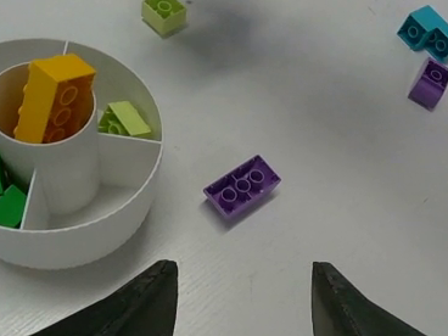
If the arm picks up the orange-yellow brick at <56, 107> and sets it down on the lime green brick at <164, 14>, is its sideways motion in the image leftward? no
If someone wants the gripper to back off from the lime green brick at <164, 14>, which way, left or right, should they move it in the camera's view? right
In image pixel coordinates, with x growing rightward, does the orange-yellow brick at <56, 107> have a smaller x value than the small purple brick at <246, 184>? yes
If an editor dragged the two together until they overlapped, respecting occlusion by depth, which of the orange-yellow brick at <56, 107> or the small purple brick at <246, 184> would get covered? the small purple brick
